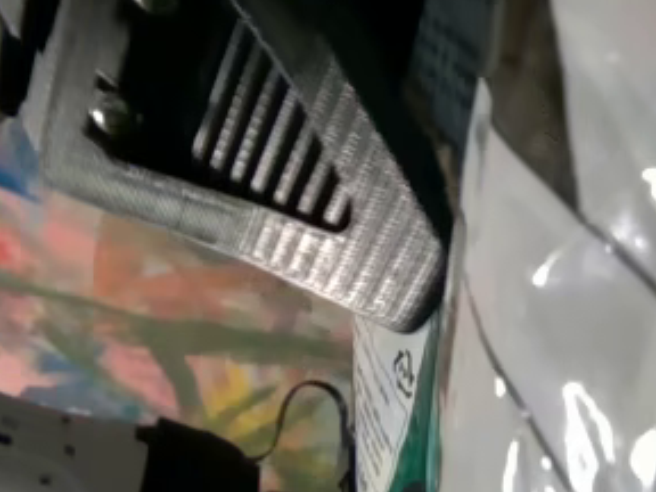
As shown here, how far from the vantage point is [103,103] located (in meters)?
0.123

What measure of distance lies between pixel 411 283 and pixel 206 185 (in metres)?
0.039

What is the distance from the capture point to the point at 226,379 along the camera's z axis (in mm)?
1271

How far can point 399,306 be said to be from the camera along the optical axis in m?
0.097

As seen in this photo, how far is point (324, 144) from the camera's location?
102 millimetres

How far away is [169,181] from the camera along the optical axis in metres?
0.122

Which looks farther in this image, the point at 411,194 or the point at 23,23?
the point at 23,23

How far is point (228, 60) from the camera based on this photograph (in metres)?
0.110

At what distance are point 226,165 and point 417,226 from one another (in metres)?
0.035

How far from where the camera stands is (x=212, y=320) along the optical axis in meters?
1.174

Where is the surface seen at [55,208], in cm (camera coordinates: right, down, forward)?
(-34.9, -4.8, 103.9)

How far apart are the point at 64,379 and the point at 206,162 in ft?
4.061

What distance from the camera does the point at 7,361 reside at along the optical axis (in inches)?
48.79

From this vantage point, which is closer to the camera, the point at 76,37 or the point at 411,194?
the point at 411,194

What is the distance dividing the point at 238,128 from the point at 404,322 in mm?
38

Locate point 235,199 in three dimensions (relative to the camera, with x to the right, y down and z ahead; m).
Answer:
(-0.013, -0.007, 0.115)

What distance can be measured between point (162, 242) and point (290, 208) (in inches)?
38.80

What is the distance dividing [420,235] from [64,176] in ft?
0.219

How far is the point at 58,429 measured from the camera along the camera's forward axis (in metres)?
0.388

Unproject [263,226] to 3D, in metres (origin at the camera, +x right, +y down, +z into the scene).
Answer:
(-0.009, -0.003, 0.113)
